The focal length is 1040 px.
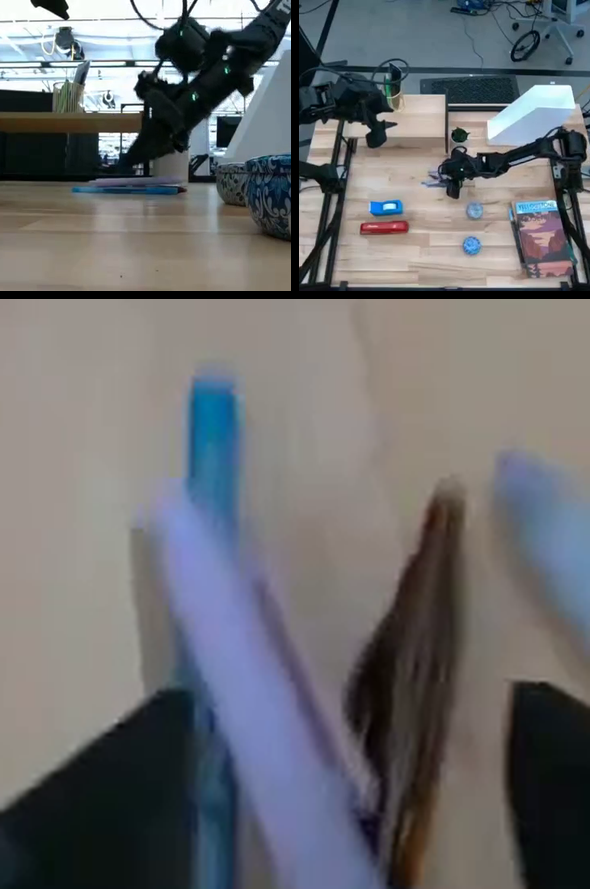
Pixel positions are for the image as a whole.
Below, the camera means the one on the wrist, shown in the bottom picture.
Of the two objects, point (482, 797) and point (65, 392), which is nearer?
point (482, 797)

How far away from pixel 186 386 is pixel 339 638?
0.057m

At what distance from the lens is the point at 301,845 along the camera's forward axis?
135 millimetres

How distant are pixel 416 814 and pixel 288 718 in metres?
0.023

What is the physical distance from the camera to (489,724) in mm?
155

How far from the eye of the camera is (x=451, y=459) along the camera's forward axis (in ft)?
0.573

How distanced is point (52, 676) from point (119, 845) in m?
0.096

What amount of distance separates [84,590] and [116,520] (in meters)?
0.014

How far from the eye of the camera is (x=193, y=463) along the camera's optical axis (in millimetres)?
175

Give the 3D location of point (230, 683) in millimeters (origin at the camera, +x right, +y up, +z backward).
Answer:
(-9, -12, -145)

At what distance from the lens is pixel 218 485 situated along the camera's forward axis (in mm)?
171

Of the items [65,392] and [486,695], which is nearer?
[486,695]

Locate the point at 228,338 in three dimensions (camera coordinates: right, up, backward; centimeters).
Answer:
(-1.3, 4.7, -18.9)

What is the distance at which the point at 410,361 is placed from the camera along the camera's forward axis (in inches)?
7.25

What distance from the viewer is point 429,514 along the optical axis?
0.550 ft

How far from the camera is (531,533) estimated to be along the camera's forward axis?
163 mm

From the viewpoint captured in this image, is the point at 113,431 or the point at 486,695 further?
the point at 113,431
